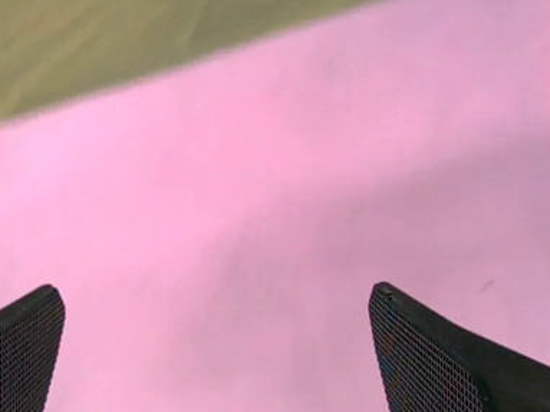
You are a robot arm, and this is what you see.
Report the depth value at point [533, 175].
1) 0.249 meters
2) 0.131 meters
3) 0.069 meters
1
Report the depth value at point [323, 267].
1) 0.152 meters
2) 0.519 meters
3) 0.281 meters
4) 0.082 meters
3
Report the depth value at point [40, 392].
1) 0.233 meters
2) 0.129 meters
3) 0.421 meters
2
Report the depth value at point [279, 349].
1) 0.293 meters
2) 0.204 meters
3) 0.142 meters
1
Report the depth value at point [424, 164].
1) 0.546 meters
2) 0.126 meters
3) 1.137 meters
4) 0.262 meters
4
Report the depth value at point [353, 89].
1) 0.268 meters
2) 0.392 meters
1
